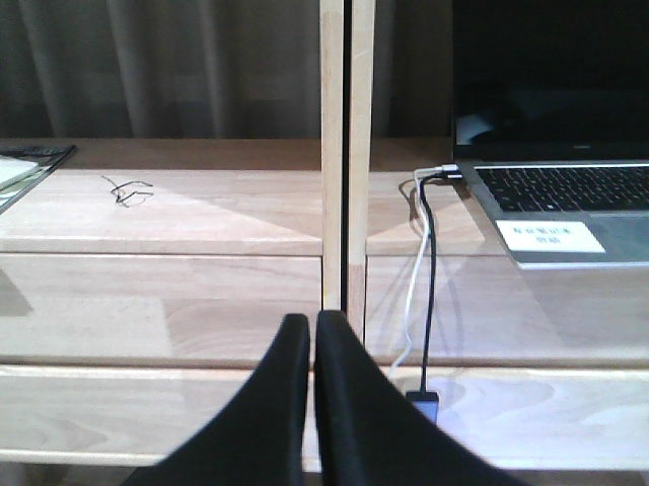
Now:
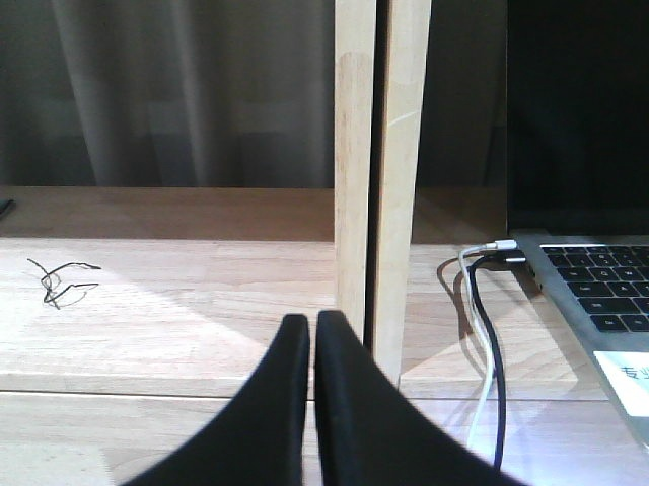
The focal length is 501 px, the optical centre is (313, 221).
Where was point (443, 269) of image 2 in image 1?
[403, 185]
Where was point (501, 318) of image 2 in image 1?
[440, 210]
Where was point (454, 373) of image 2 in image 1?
[403, 236]
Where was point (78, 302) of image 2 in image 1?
[141, 204]
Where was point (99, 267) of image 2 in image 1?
[152, 185]
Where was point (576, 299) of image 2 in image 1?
[492, 195]
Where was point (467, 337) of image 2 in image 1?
[414, 219]
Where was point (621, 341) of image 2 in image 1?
[516, 216]
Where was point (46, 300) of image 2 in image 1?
[117, 201]
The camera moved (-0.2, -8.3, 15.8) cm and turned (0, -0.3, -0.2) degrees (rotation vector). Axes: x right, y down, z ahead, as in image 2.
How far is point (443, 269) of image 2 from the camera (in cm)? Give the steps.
Match in image 1: (403, 185)
Lens distortion: small
With the camera's turn undone = (403, 185) rotated by (0, 0.3, 0.2) degrees = (406, 185)
Parallax in y = 185 - 269 = -84 px
Pixels from centre = 185 - 221 = -36 px
Depth = (focal length * move down - pixels from centre * move ahead) / parallax = (501 * (-8.3) - (-36) * 15.8) / (-84) = (-4158.3 - (-568.8)) / (-84) = -3589.5 / (-84) = 42.7 cm
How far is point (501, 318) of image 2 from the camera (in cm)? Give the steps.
Match in image 1: (440, 210)
Lens distortion: small
With the camera's turn undone = (440, 210) rotated by (0, 0.3, 0.2) degrees = (443, 210)
Parallax in y = 210 - 318 = -108 px
Pixels from centre = 210 - 221 = -11 px
Depth = (focal length * move down - pixels from centre * move ahead) / parallax = (501 * (-8.3) - (-11) * 15.8) / (-108) = (-4158.3 - (-173.8)) / (-108) = -3984.5 / (-108) = 36.9 cm
